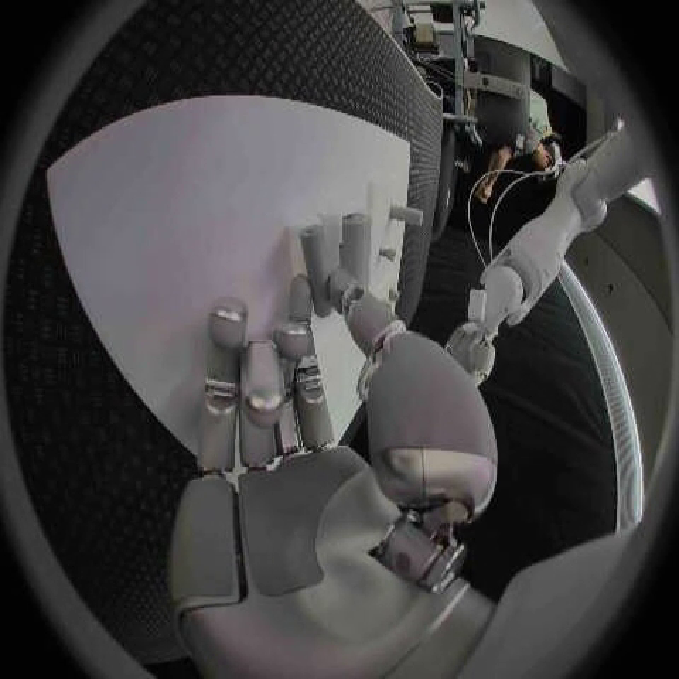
Quick one: point column 190, row 415 or point column 386, row 262, which is farther out from the camera? Reply in plain English. -> The farther one is point column 386, row 262.
Quick one: point column 437, row 266 or point column 388, row 161, which is farther out from the camera? Reply in plain English. -> The farther one is point column 437, row 266.
Quick one: point column 395, row 214 or point column 219, row 224, which is farther out from the camera? Reply in plain English. -> The farther one is point column 395, row 214.
